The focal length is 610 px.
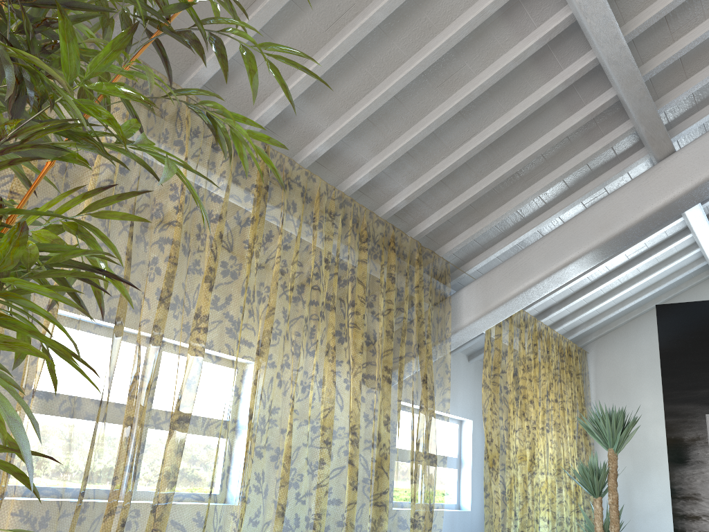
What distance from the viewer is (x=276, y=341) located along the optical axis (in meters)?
8.19

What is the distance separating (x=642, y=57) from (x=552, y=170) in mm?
961

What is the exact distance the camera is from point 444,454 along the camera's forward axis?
9410 millimetres

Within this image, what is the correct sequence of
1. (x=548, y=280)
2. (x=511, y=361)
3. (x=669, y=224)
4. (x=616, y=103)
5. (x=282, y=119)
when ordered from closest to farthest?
(x=282, y=119), (x=616, y=103), (x=548, y=280), (x=669, y=224), (x=511, y=361)

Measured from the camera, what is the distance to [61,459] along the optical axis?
6.58 metres

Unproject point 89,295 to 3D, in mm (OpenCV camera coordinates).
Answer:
(-3289, 365, 7625)

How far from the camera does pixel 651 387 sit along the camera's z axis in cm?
690

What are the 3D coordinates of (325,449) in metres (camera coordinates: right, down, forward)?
(-0.56, 3.46, 11.60)

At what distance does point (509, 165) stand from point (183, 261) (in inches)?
187

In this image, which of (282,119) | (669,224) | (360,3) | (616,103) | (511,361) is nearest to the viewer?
(360,3)

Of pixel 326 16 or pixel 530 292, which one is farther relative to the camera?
pixel 530 292

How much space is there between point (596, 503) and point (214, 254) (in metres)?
9.20

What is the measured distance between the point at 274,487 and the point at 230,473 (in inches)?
26.8

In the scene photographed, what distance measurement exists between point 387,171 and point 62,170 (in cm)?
549

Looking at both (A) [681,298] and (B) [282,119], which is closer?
(B) [282,119]

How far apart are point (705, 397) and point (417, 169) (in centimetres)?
321

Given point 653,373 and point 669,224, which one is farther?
point 653,373

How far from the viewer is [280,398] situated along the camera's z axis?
7.69 metres

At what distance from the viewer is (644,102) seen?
3775 mm

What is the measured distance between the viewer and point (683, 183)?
4170mm

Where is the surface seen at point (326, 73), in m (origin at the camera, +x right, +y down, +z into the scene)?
(-0.15, -1.02, 3.24)

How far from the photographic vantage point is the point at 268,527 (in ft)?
22.3

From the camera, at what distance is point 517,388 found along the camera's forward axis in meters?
11.9
